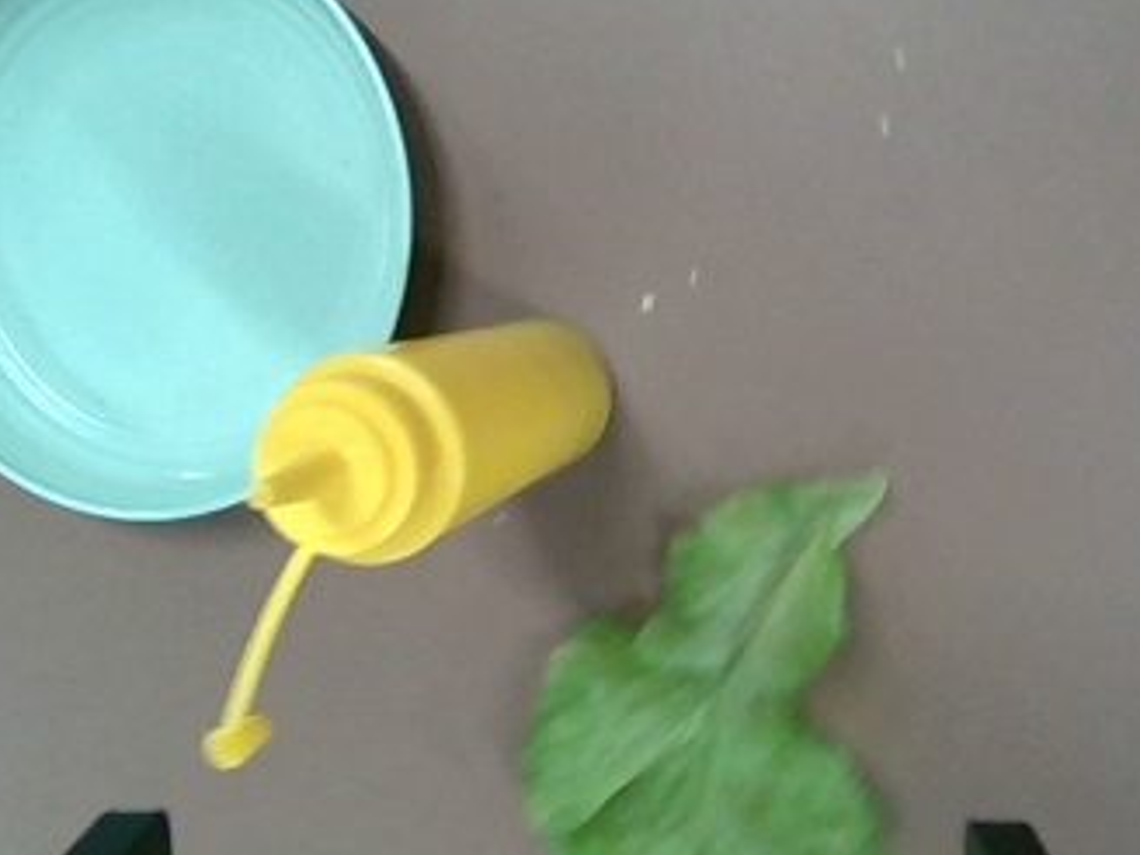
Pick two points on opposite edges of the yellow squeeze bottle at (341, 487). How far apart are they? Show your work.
Physical span ≈ 4.3 cm
Edge pixels: (272, 412), (406, 558)
Span in pixels = √((406 - 272)² + (558 - 412)²) = 198 px
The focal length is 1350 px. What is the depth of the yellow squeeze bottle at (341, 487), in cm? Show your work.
Depth = focal length · physical span / span in pixels = 1350 · 4.3 / 198 = 29.3 cm
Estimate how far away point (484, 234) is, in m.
0.429
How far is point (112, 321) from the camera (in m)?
0.454
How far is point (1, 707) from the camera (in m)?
0.488
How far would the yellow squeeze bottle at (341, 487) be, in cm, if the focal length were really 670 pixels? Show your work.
Depth = focal length · physical span / span in pixels = 670 · 4.3 / 198 = 14.6 cm
